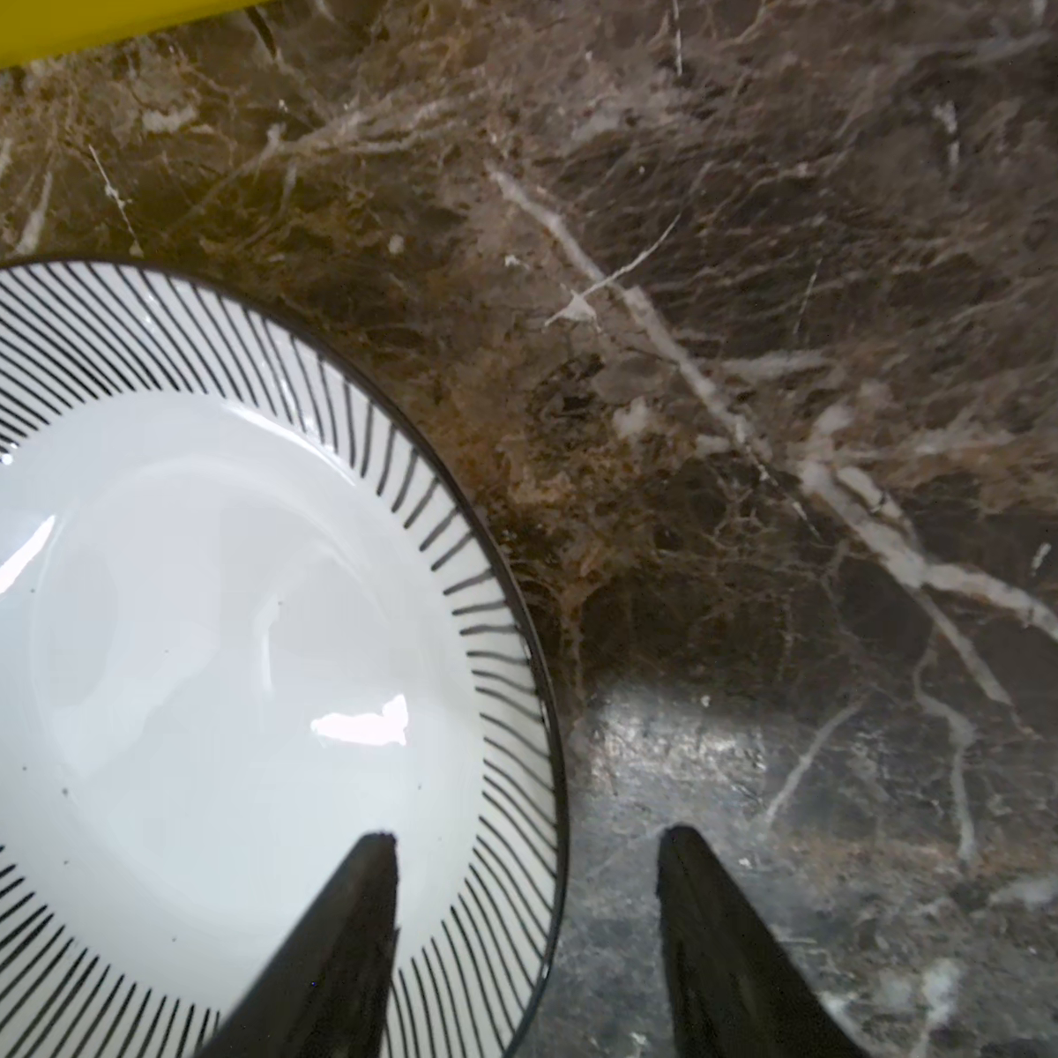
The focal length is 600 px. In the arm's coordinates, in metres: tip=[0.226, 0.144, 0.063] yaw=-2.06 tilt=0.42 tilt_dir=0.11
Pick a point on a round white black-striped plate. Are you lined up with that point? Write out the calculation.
Round white black-striped plate: pixel (156, 641)
Spot straight below the gripper: (542, 809)
Offset right in the picture ≈ -0.102 m
Offset up in the picture ≈ 0.016 m
Picture right, in the arm's axes = (cos(yaw), sin(yaw)) = (cos(-2.06), sin(-2.06)) = (-0.470, -0.883)
Picture up, in the arm's axes = (-sin(yaw), cos(yaw)) = (0.883, -0.470)
Move = offset right × picture right + offset up × picture up = -0.102 × (-0.470, -0.883) + 0.016 × (0.883, -0.470) = (0.062, 0.083) m
Goal = tip + move = (0.226, 0.144) + (0.062, 0.083) = (0.288, 0.227) m
Length of the move = √(0.062² + 0.083²) = 0.104 m
Lined up (within 0.02 m)? 0.104 ≥ 0.02, so no
